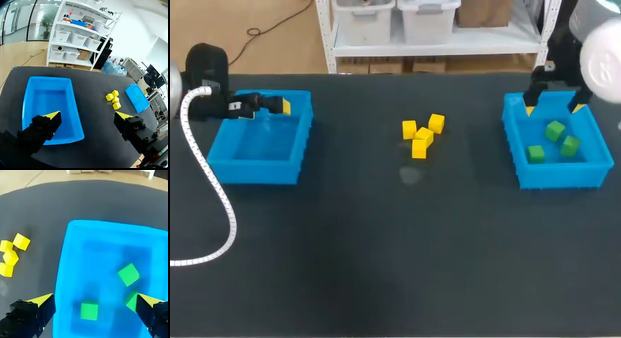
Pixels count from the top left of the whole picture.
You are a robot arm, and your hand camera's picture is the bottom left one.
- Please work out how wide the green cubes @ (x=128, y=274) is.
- 30mm
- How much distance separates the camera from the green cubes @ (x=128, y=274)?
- 183mm
